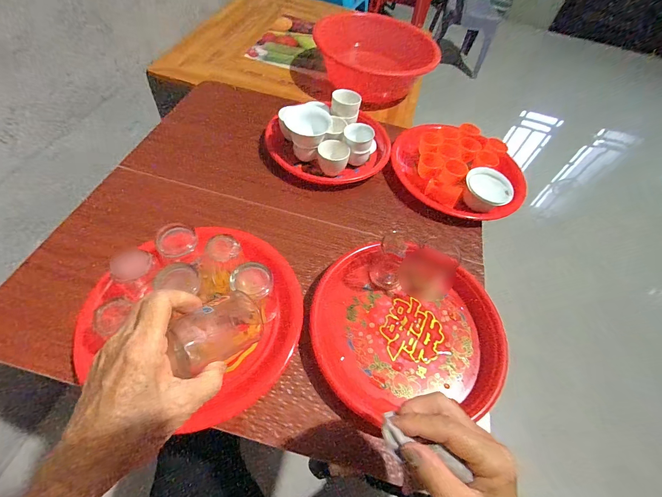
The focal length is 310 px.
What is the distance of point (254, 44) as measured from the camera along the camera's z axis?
91.7 centimetres

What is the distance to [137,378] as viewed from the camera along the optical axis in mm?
197

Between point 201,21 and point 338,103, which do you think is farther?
point 201,21

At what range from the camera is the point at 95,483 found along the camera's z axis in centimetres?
18.0

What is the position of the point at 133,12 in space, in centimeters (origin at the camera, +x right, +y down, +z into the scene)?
(-43.4, -52.0, 68.5)

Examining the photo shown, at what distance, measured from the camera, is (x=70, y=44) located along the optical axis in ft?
1.96

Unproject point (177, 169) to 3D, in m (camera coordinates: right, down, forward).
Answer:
(-0.279, -0.144, 0.568)

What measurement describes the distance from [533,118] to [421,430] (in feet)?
6.89

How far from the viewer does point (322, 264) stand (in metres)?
0.48

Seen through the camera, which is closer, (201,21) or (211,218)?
(211,218)

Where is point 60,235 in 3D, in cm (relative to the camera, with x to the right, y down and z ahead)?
(-39.4, -1.9, 45.3)

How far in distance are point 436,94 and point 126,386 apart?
1.76 m

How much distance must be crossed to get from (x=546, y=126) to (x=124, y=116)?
6.803 ft

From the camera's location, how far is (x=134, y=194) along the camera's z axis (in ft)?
1.63

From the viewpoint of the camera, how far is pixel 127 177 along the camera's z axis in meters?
0.50

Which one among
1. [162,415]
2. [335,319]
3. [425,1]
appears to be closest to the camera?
[162,415]

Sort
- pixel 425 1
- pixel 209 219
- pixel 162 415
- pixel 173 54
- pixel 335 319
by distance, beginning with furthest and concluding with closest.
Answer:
pixel 425 1 → pixel 173 54 → pixel 209 219 → pixel 335 319 → pixel 162 415

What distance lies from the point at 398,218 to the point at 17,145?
2.276ft

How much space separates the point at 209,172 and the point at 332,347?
39.8cm

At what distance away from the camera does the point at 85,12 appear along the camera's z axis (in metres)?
0.60

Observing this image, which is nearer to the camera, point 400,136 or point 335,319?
point 335,319

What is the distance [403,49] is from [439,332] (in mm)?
691

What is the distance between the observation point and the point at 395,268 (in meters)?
0.47
